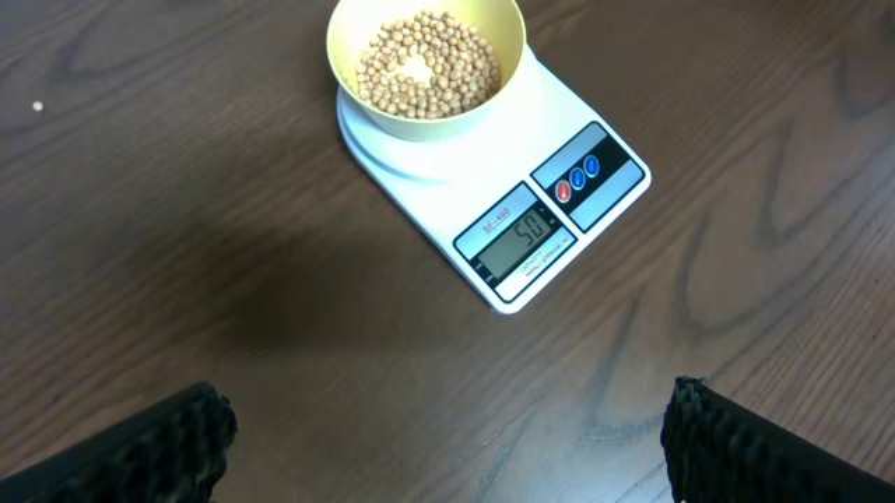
In the gripper's forward direction, the gap from the tips to the white scale @ x=511, y=190 measures 9 inches.
To center on the white scale @ x=511, y=190, the arm must translate right.
